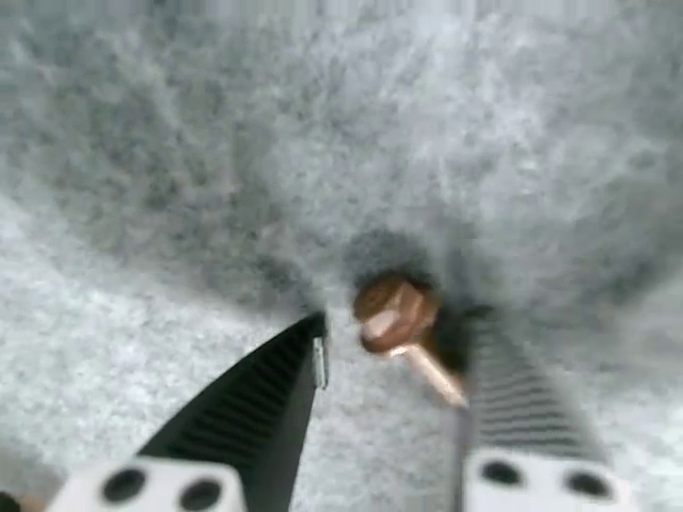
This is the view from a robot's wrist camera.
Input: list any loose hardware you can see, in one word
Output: bolt
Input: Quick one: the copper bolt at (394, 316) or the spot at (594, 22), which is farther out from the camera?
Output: the copper bolt at (394, 316)
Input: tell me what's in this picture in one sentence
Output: a copper-coloured bolt lies on a mottled grey surface between the two dark fingers of a gripper.
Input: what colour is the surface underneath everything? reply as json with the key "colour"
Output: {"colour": "grey"}
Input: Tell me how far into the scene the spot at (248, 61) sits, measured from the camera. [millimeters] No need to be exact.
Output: 99 mm
